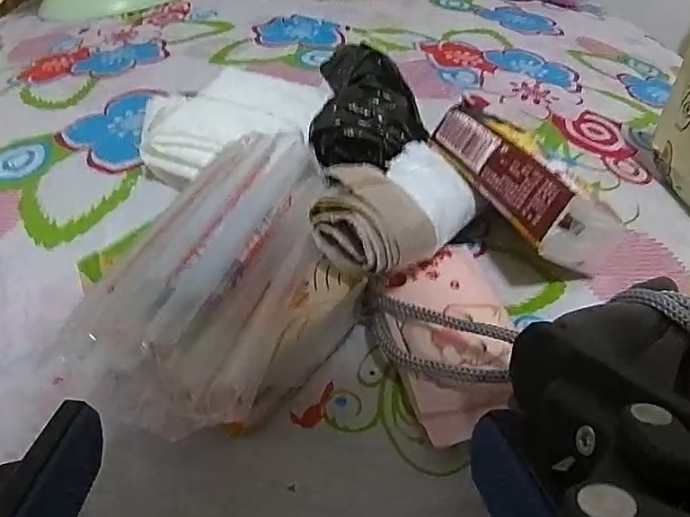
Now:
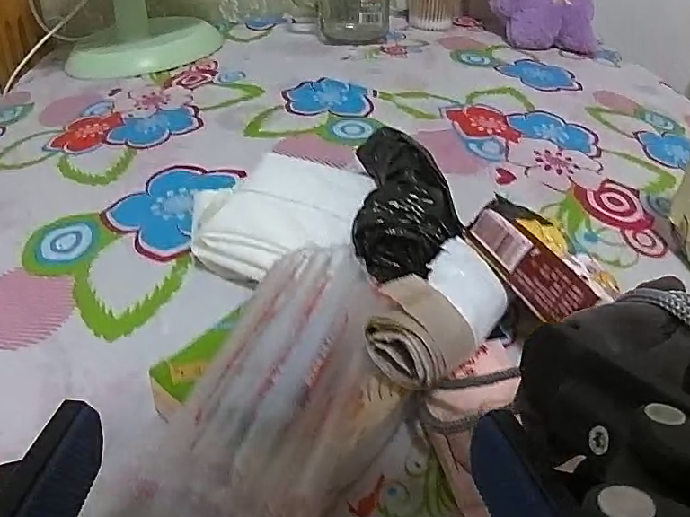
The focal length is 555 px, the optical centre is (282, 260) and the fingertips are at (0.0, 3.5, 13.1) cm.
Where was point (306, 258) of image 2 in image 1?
[248, 144]
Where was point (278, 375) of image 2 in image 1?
[204, 249]
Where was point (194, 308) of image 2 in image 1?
[139, 214]
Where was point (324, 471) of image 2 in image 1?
[258, 360]
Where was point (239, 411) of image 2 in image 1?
[157, 285]
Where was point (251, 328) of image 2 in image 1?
[181, 209]
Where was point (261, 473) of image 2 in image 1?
[182, 355]
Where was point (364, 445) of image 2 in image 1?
[307, 341]
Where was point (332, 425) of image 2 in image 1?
[268, 311]
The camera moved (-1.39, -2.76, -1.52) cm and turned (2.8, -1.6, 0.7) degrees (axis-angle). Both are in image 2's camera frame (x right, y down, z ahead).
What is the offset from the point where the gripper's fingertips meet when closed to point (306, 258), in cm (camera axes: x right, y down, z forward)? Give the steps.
Same point in image 1: (248, 144)
Lens distortion: small
With the camera's turn undone = (248, 144) rotated by (-2.8, 1.6, -0.7) degrees = (263, 173)
Parallax in y = 173 - 258 = -85 px
Pixels from centre = 173 - 260 = -87 px
Depth = (focal length · move down - pixels from centre · move ahead) / parallax = (555 · (-2.76) - (-87) · (-1.52)) / (-85) = (-1531.8 - 132.24) / (-85) = -1664.04 / (-85) = 19.6 cm
Right of the camera = (x - centre x) · depth / focal length = (306 - 282) · 19.6 / 555 = 0.8 cm
Down from the camera = (y - centre y) · depth / focal length = (258 - 260) · 19.6 / 555 = -0.1 cm
Offset = (right, down, depth) - fingertips = (0.8, -0.1, 19.6) - (0.0, 3.5, 13.1) = (0.8, -3.6, 6.5) cm
Would closing now pinch that exact spot? no
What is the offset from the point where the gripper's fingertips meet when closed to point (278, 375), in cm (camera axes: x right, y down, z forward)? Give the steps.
Same point in image 1: (204, 249)
Lens distortion: small
With the camera's turn undone = (204, 249) rotated by (-2.8, 1.6, -0.7) degrees = (220, 277)
Parallax in y = 277 - 375 = -98 px
Pixels from centre = 277 - 260 = 17 px
Depth = (focal length · move down - pixels from centre · move ahead) / parallax = (555 · (-2.76) - 17 · (-1.52)) / (-98) = (-1531.8 - (-25.84)) / (-98) = -1505.96 / (-98) = 15.4 cm
Right of the camera = (x - centre x) · depth / focal length = (278 - 282) · 15.4 / 555 = -0.1 cm
Down from the camera = (y - centre y) · depth / focal length = (375 - 260) · 15.4 / 555 = 3.2 cm
Offset = (right, down, depth) - fingertips = (-0.1, 3.2, 15.4) - (0.0, 3.5, 13.1) = (-0.1, -0.3, 2.3) cm
Would closing now pinch that exact spot? no
